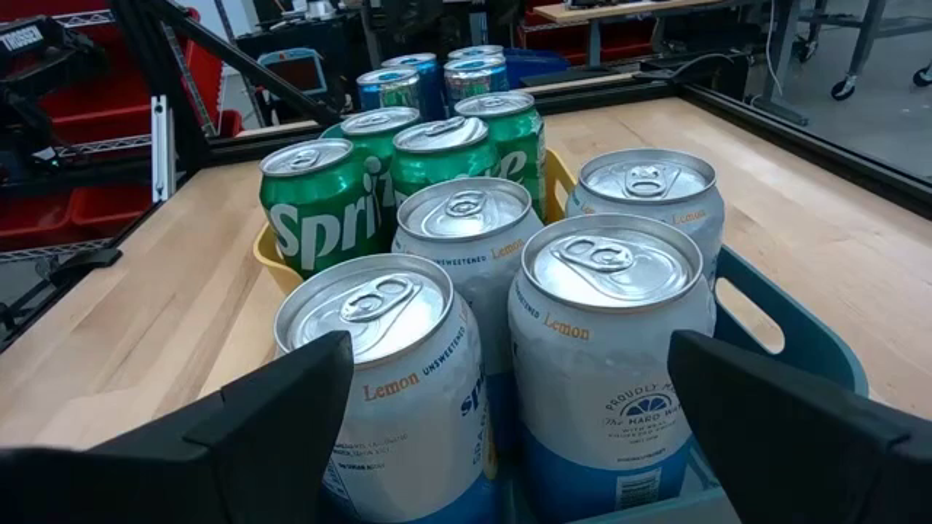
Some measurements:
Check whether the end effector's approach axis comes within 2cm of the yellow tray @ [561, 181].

no

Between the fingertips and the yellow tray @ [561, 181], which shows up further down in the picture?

the fingertips

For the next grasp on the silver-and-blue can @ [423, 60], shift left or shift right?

left

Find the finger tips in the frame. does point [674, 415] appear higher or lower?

lower

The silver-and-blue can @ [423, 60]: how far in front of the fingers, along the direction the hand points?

35.3cm

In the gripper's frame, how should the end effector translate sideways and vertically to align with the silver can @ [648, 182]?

right: 6.3cm, then up: 2.1cm

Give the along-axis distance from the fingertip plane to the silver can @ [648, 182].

9.3cm

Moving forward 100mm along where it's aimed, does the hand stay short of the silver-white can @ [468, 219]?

no

